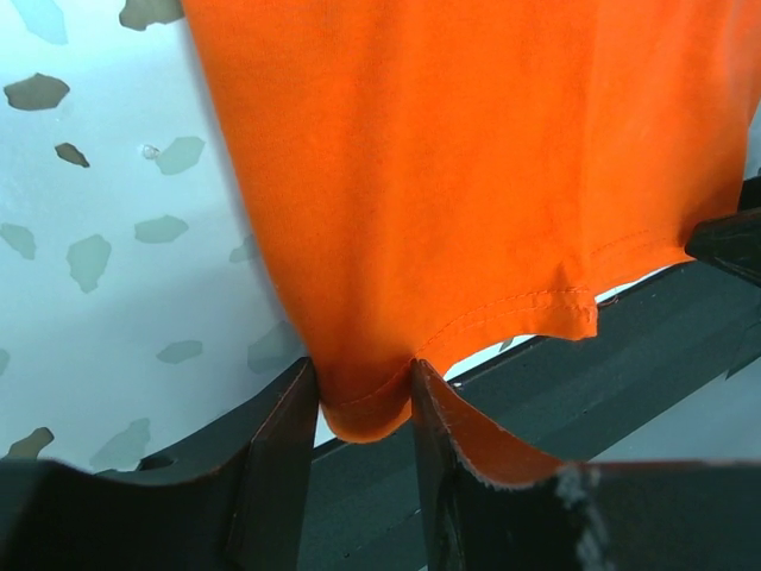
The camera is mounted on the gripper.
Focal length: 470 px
Query: What forward advance puts the fingertips level with the orange t-shirt at (458, 169)?
Result: 39 millimeters
Query: How far do I need to slide sideways to line up with the orange t-shirt at (458, 169)?
Result: 30 millimeters to the right
